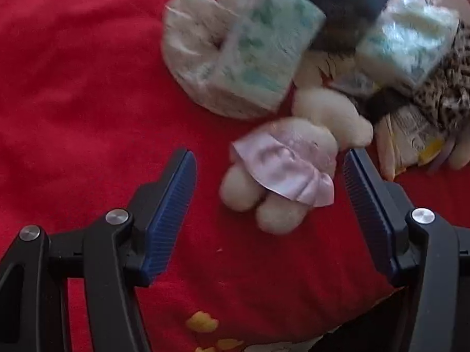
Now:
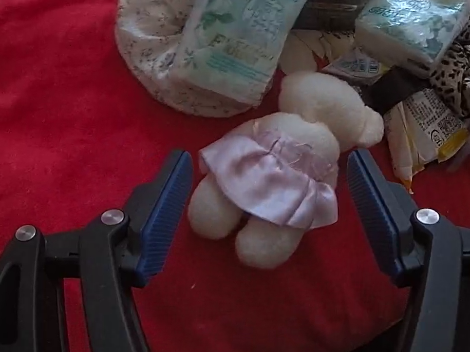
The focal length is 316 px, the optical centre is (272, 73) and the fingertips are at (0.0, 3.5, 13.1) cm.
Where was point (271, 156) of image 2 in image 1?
[286, 149]
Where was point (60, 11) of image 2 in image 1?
[111, 23]
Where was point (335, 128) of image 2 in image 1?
[335, 132]
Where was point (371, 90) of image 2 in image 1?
[365, 103]
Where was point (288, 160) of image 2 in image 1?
[299, 153]
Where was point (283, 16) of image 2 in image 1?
[299, 42]
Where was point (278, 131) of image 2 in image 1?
[292, 131]
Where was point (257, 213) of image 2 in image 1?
[275, 190]
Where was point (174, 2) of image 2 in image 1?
[211, 24]
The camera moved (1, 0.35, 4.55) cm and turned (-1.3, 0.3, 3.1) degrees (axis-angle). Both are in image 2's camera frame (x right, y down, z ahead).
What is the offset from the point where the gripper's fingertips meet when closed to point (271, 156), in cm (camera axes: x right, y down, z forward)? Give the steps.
In image 1: (286, 149)
Lens distortion: too large to triangulate
Depth ≈ 13.1 cm
Right of the camera ≈ -0.1 cm
Down from the camera ≈ 3.6 cm
Offset = (right, down, depth) - fingertips = (-0.1, 3.6, 13.1) - (0.0, 3.5, 13.1) = (-0.1, 0.1, 0.0) cm
If I closed now, would that point be between the fingertips? yes
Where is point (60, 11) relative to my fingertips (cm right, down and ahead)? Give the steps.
In image 1: (111, 23)
Lens distortion: too large to triangulate
Depth ≈ 15.9 cm
Right of the camera ≈ -13.0 cm
Down from the camera ≈ -3.8 cm
Offset = (right, down, depth) - fingertips = (-13.0, -3.8, 15.9) - (0.0, 3.5, 13.1) = (-13.0, -7.3, 2.8) cm
If I closed now, would that point be between the fingertips? no
